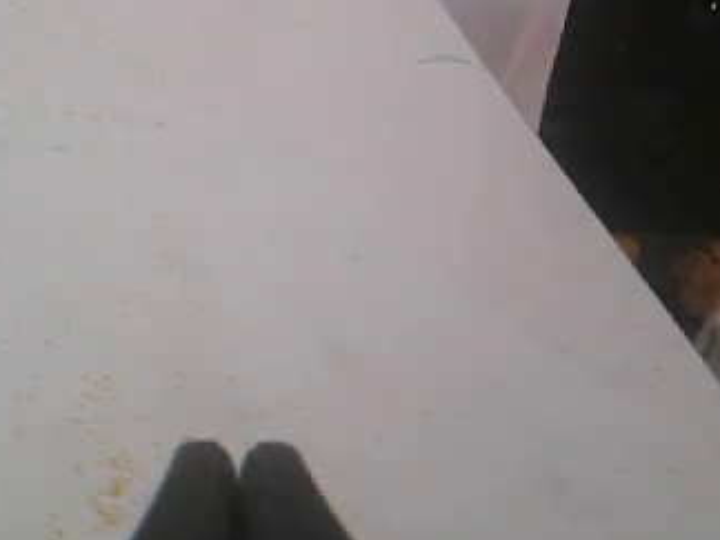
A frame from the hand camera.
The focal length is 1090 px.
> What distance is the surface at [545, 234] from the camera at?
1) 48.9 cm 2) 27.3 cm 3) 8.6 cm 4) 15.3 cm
1) 48.9 cm
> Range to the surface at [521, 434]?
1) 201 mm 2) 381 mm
2) 381 mm
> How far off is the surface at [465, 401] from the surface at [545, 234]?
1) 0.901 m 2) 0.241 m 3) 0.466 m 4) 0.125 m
4) 0.125 m
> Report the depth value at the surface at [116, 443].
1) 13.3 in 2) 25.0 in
1) 13.3 in
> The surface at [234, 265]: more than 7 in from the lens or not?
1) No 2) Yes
2) Yes
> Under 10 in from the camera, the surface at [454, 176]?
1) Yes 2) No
2) No
